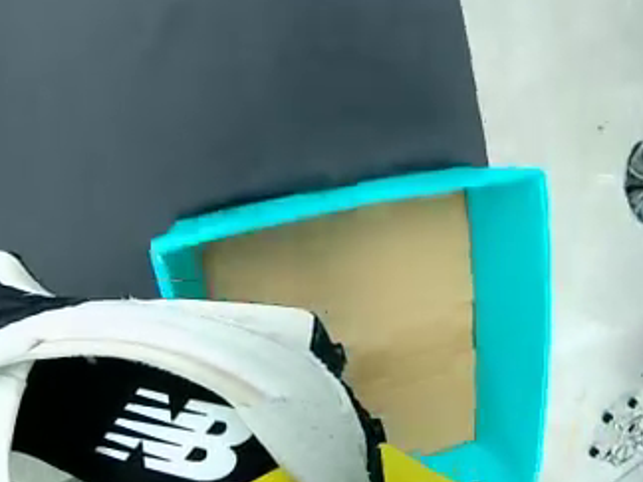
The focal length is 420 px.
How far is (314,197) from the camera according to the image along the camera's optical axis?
0.317 m

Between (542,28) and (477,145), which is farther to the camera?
(542,28)

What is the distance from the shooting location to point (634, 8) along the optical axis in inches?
51.63

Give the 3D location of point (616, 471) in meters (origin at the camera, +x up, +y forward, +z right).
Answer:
(-1.329, 1.739, 1.752)

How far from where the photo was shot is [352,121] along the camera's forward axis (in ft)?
1.315

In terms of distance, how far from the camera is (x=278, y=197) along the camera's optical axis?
399mm

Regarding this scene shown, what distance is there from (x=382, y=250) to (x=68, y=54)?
0.388 meters

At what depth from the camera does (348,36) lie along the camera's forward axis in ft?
1.267

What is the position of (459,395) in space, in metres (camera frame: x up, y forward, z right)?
(-0.189, 0.469, 0.170)

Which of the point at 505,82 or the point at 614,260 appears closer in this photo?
the point at 505,82

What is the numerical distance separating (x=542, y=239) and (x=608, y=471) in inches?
95.54

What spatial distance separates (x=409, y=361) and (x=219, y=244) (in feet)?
0.803

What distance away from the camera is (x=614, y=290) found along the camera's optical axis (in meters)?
1.491

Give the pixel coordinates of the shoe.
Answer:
(86, 381)

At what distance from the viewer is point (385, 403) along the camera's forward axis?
1.481ft

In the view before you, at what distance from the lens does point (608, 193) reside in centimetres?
141.1

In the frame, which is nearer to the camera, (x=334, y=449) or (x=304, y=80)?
(x=334, y=449)

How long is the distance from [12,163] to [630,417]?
2.535 meters
